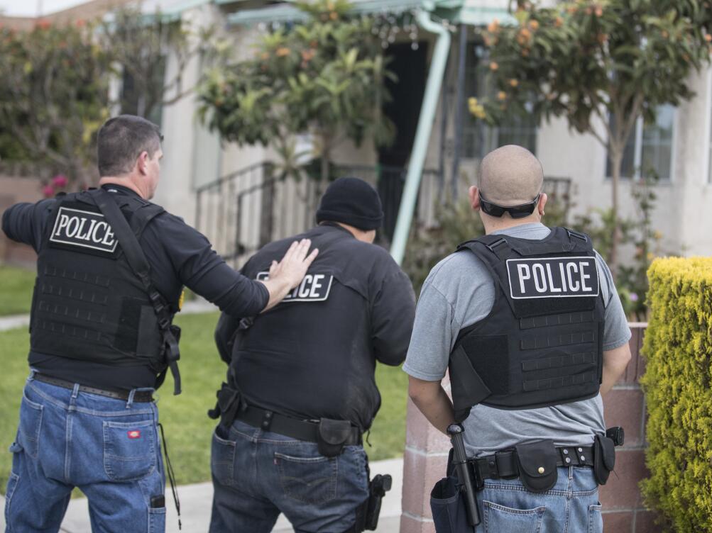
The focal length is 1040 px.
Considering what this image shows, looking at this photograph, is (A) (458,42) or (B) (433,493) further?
(A) (458,42)

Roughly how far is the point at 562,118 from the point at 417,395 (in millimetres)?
8032

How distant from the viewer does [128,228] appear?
12.0 ft

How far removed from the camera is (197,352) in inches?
374

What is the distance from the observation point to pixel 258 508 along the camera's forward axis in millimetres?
3901

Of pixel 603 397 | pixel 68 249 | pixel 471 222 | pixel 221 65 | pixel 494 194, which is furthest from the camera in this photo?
pixel 221 65

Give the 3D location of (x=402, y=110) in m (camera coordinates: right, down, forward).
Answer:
(0.56, -1.90, 12.66)

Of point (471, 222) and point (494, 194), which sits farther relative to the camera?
point (471, 222)

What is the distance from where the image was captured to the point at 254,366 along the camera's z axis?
12.9ft

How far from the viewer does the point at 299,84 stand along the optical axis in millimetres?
10492

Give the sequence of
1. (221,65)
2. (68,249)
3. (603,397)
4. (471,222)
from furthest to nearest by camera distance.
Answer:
(221,65) > (471,222) > (603,397) > (68,249)

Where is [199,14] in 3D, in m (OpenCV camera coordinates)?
(-1.99, -3.21, 13.20)

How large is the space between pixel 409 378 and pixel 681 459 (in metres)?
1.55

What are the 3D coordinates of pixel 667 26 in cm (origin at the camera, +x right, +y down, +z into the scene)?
(265, -204, 878)

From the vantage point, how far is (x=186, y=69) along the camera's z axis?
1343cm

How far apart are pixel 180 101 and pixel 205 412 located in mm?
6582

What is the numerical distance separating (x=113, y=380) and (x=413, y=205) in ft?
21.2

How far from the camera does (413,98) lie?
12.6 meters

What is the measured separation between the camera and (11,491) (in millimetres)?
3772

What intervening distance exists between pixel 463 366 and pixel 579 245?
0.53 meters

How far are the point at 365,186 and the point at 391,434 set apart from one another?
133 inches

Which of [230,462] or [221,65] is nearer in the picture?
[230,462]

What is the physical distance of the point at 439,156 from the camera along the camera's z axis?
35.2 feet
